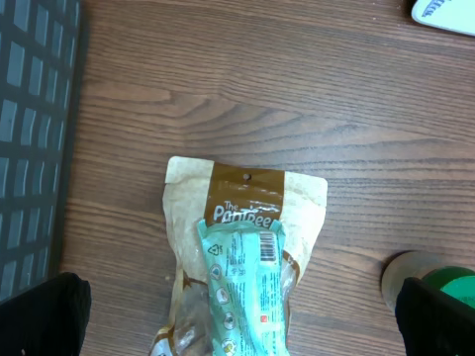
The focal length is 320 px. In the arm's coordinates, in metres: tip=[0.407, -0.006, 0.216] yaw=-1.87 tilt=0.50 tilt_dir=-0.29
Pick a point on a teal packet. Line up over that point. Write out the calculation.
Teal packet: at (241, 245)
Spot straight below the gripper: (239, 226)
Offset right in the image: about 0.002 m
Offset up in the image: about -0.015 m
Image right, in the arm's axes = (cos(yaw), sin(yaw)) = (cos(-1.87), sin(-1.87)) = (-0.295, -0.956)
Image up, in the arm's axes = (-sin(yaw), cos(yaw)) = (0.956, -0.295)
Move = offset right * image right + offset up * image up = 0.002 * (-0.295, -0.956) + (-0.015) * (0.956, -0.295) = (-0.015, 0.003) m
New position = tip + move = (0.407, -0.006) + (-0.015, 0.003) = (0.392, -0.003) m
Length of the move = sqrt((-0.015)^2 + 0.003^2) = 0.015 m
Lined up before the move (within 0.02 m)? 0.015 < 0.02, so yes
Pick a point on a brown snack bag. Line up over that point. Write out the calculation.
Brown snack bag: at (220, 193)
Spot straight below the gripper: (239, 226)
Offset right in the image: about -0.018 m
Offset up in the image: about 0.028 m
Image right, in the arm's axes = (cos(yaw), sin(yaw)) = (cos(-1.87), sin(-1.87)) = (-0.295, -0.956)
Image up, in the arm's axes = (-sin(yaw), cos(yaw)) = (0.956, -0.295)
Move = offset right * image right + offset up * image up = -0.018 * (-0.295, -0.956) + 0.028 * (0.956, -0.295) = (0.032, 0.009) m
New position = tip + move = (0.407, -0.006) + (0.032, 0.009) = (0.439, 0.003) m
Length of the move = sqrt(0.032^2 + 0.009^2) = 0.033 m
Lined up before the move (within 0.02 m)? 0.033 >= 0.02, so no
